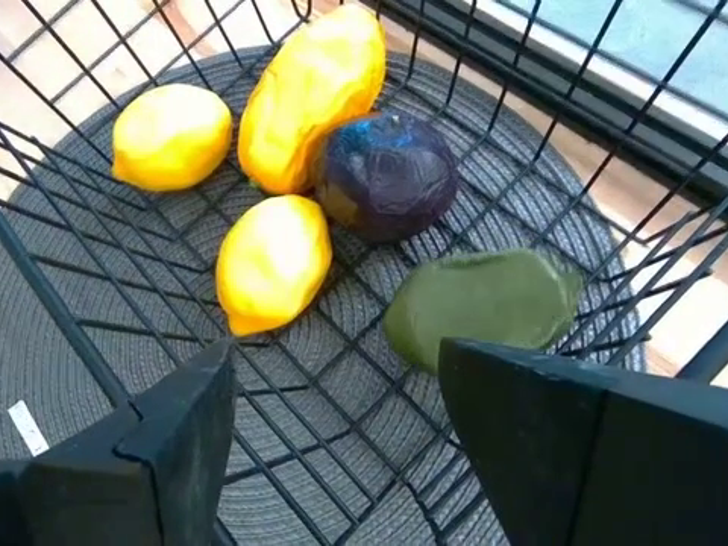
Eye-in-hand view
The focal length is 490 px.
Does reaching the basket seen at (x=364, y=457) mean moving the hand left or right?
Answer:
right
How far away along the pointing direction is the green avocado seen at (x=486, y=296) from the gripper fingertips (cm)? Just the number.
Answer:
8
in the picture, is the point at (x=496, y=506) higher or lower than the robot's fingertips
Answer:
Lower
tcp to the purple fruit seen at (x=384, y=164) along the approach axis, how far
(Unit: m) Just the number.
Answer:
0.11
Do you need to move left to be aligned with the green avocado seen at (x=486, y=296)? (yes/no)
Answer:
No
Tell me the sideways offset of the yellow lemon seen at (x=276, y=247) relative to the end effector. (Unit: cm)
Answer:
left 2
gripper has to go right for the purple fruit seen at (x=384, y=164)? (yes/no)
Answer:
Yes
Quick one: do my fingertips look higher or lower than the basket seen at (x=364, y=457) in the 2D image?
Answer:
Higher
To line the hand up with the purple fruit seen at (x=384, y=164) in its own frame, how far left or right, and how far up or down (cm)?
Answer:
right 3, up 3
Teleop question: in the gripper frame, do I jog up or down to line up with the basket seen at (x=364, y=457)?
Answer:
down
